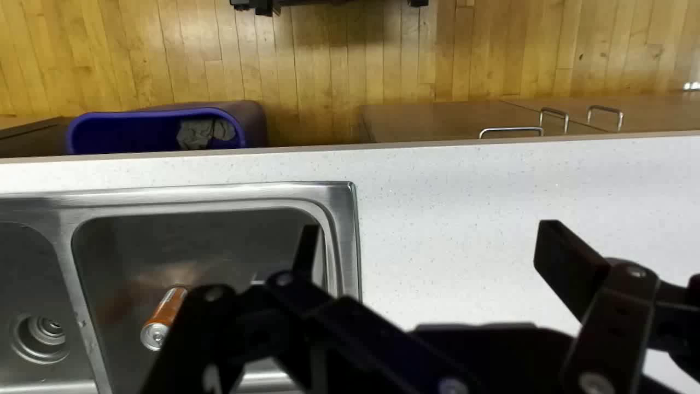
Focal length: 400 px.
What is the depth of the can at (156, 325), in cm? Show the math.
True size ≈ 10.9 cm
Endpoints: (146, 347), (175, 287)
Size in the image = √((175 - 146)² + (347 - 287)²) = 67 px
Distance = focal length · true size / size in the image = 400 · 10.9 / 67 = 65.1 cm
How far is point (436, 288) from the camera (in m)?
0.601
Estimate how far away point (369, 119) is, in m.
1.102
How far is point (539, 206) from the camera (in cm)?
56.2
